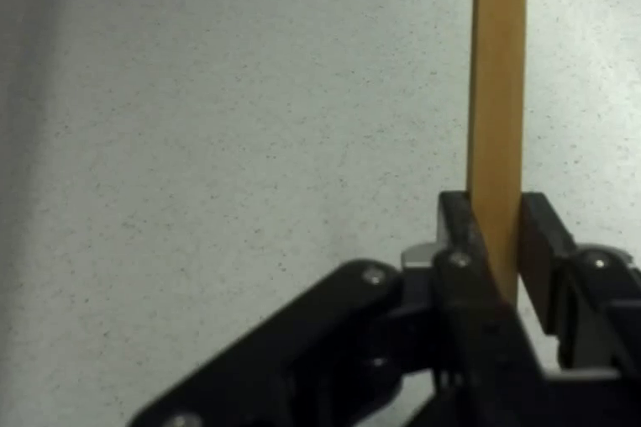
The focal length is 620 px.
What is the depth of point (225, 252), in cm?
35.4
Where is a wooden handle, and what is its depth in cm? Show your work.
Position in the image: (498, 20)
Endpoints: (471, 88), (523, 90)
Apparent span = √((523 − 471)² + (90 − 88)²) = 52 px
Actual span ≈ 1.3 cm
Depth = focal length × actual span / apparent span = 620 × 1.3 / 52 = 15.5 cm
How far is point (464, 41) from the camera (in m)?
0.396
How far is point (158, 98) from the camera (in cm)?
43.5
